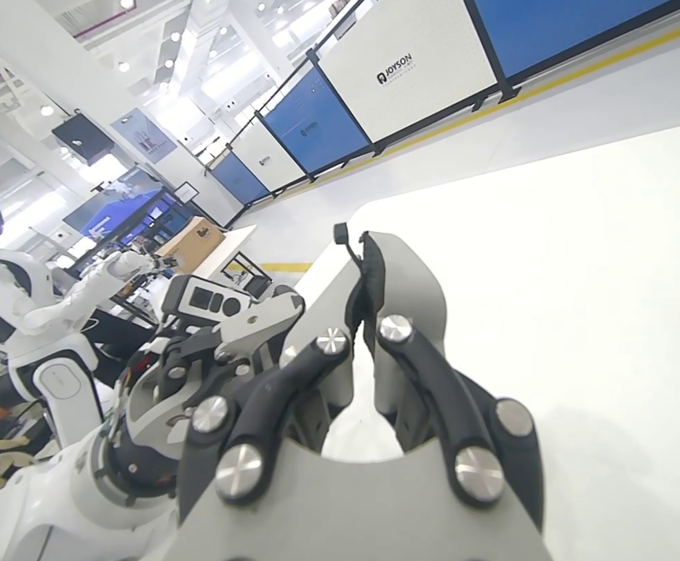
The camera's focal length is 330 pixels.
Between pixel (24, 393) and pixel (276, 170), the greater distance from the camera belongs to pixel (276, 170).
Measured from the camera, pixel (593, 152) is 327 millimeters away.
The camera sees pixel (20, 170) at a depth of 4397 millimeters.
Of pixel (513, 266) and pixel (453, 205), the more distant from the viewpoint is pixel (453, 205).
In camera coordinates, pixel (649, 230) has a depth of 232 millimeters.
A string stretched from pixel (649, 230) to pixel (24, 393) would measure 2115 millimeters.
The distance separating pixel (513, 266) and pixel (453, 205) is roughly 173 millimeters.
